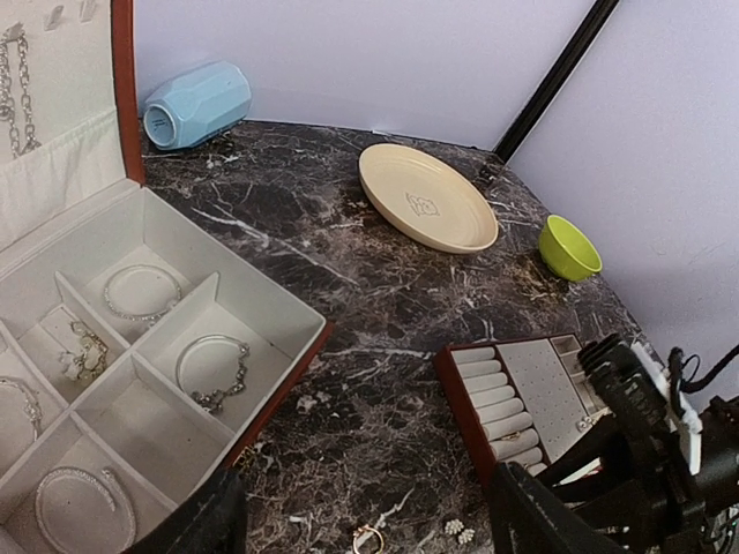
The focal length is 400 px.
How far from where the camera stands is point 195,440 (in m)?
0.213

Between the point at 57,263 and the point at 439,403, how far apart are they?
0.305 metres

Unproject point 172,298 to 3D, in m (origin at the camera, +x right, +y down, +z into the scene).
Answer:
(-0.137, 0.014, 0.268)

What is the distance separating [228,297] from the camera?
0.273 m

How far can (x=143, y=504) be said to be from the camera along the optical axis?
17.4 cm

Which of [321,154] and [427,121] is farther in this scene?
[427,121]

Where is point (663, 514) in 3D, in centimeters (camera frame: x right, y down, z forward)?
(15.3, 11.8, 13.3)

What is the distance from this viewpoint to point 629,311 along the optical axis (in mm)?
649

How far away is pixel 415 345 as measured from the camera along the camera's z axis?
34.4cm

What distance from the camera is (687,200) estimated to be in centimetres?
53.2

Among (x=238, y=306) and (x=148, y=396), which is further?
(x=238, y=306)

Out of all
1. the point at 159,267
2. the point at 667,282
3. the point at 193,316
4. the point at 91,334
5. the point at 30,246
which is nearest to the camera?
the point at 30,246

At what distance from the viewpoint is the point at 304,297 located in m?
0.330

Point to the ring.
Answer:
(368, 538)

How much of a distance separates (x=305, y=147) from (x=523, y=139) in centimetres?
56.4

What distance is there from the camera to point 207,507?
69mm

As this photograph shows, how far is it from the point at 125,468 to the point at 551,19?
86.1cm

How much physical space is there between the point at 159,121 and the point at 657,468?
1.559 feet
